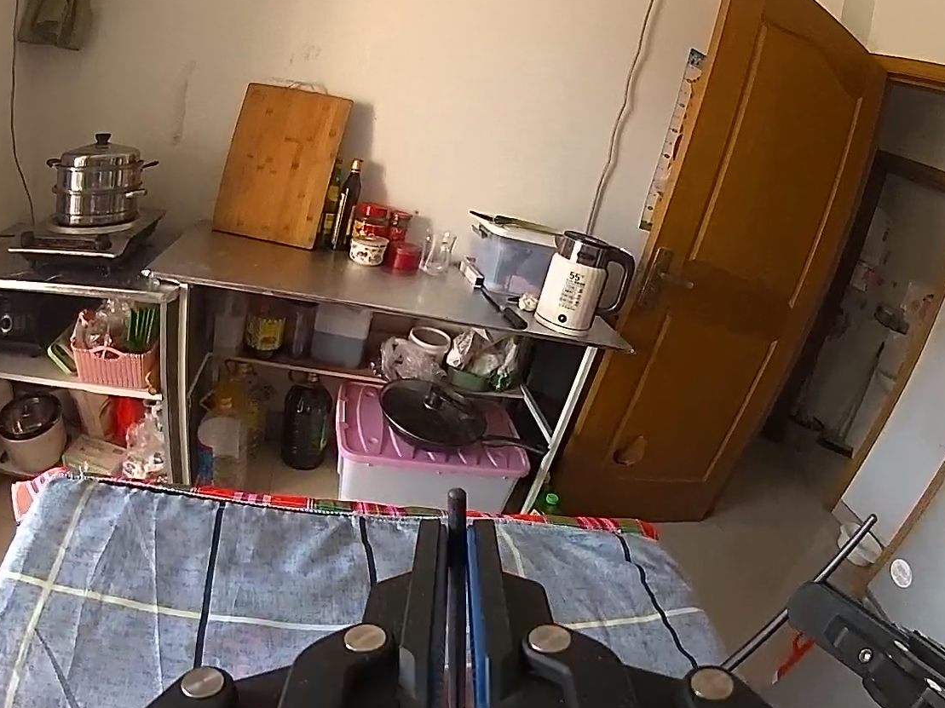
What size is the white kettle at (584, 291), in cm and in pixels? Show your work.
Real size ≈ 24.5 cm
Opposite edges: (572, 334), (600, 239)
Apparent size = sqrt((600 - 572)^2 + (334 - 239)^2) = 99 px
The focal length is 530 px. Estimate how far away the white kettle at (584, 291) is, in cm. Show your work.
Depth = focal length * real size / apparent size = 530 * 24.5 / 99 = 131.2 cm
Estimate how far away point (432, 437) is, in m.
1.36
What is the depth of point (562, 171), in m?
1.51
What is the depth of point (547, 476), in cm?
152.9
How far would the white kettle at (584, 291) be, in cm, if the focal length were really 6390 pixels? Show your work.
Depth = focal length * real size / apparent size = 6390 * 24.5 / 99 = 1581.4 cm
